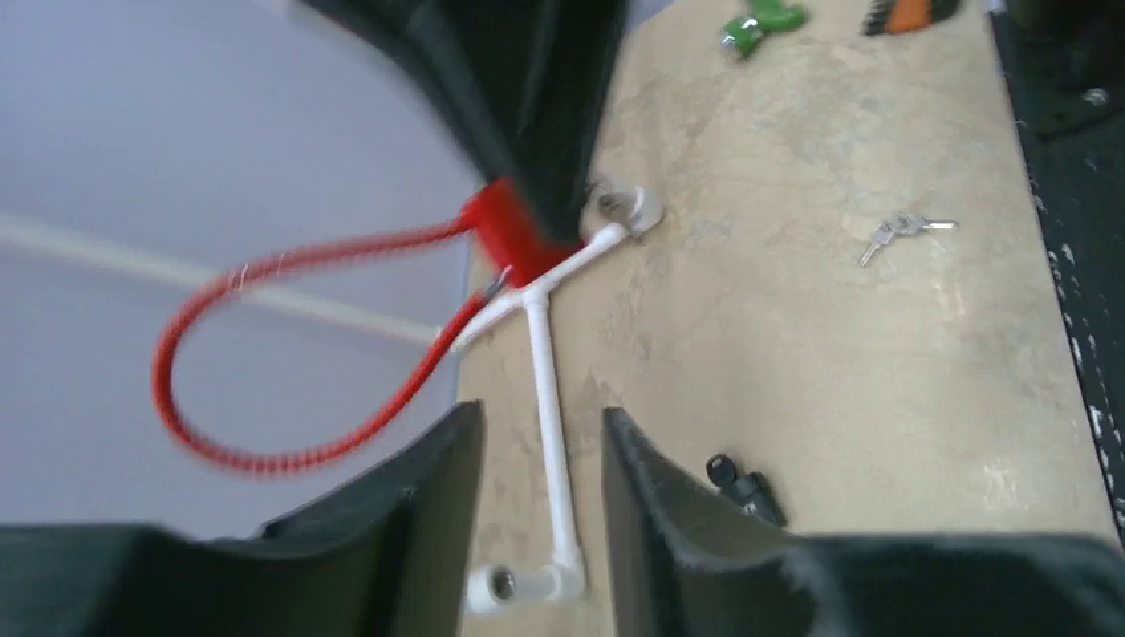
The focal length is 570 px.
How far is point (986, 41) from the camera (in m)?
0.468
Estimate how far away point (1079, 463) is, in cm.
36.1
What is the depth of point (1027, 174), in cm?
41.9
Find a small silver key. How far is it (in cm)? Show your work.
Pixel: (884, 232)
Endpoints: (860, 258), (892, 226)
Size in pixels = √((892 − 860)² + (258 − 226)²) = 45 px
Physical size ≈ 3.6 cm
Depth = focal length × physical size ÷ size in pixels = 570 × 3.6 ÷ 45 = 45.6 cm
